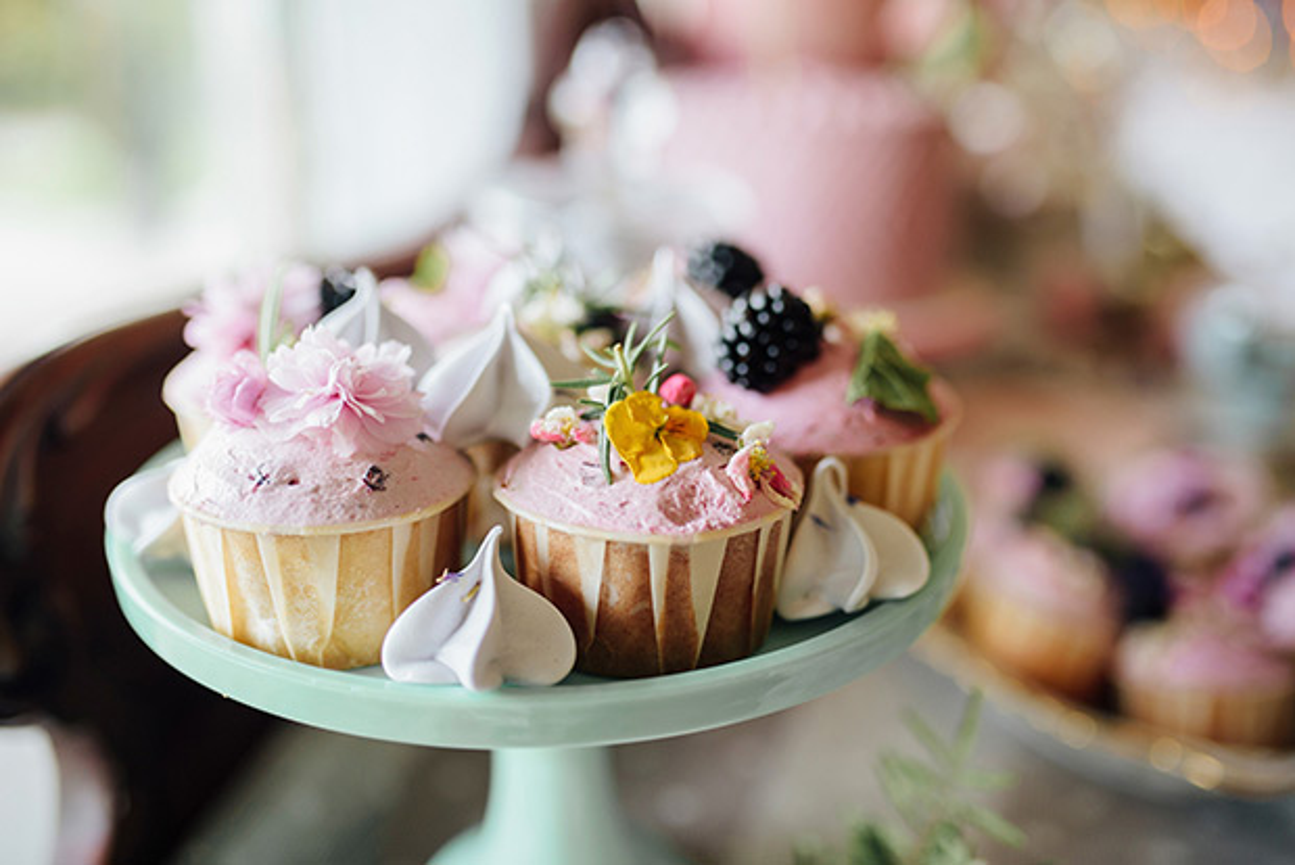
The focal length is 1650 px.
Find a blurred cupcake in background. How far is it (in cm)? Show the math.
Position in the image: (1187, 504)
Edges: (1105, 504), (1268, 500)
Span in the image = √((1268 − 1105)² + (504 − 500)²) = 163 px
True span ≈ 6.5 cm
Distance from the camera = focal length × true span ÷ span in the image = 1650 × 6.5 ÷ 163 = 65.8 cm
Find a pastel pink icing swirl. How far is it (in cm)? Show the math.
Position in the image: (629, 498)
Edges: (498, 483), (786, 510)
Span in the image = √((786 − 498)² + (510 − 483)²) = 289 px
True span ≈ 6.8 cm
Distance from the camera = focal length × true span ÷ span in the image = 1650 × 6.8 ÷ 289 = 38.8 cm
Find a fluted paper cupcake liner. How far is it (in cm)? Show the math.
Position in the image: (320, 581)
Edges: (203, 596), (458, 563)
Span in the image = √((458 − 203)² + (596 − 563)²) = 257 px
True span ≈ 6.1 cm
Distance from the camera = focal length × true span ÷ span in the image = 1650 × 6.1 ÷ 257 = 39.2 cm
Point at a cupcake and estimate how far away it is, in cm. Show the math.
Position in the image: (650, 529)
Edges: (558, 408), (746, 655)
Span in the image = √((746 − 558)² + (655 − 408)²) = 310 px
True span ≈ 7.3 cm
Distance from the camera = focal length × true span ÷ span in the image = 1650 × 7.3 ÷ 310 = 38.9 cm
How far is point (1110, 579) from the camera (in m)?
0.620
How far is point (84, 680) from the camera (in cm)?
50.3
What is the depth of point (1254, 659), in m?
0.580
